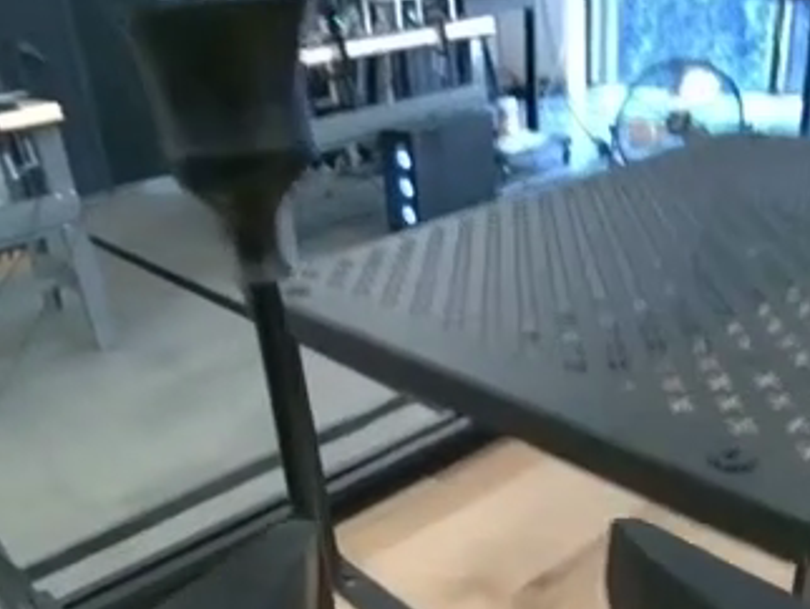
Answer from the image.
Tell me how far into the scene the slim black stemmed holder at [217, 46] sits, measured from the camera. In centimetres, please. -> 15.7 centimetres from the camera.
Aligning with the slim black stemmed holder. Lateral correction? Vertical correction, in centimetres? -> About 4.4 centimetres left and 7.0 centimetres up.
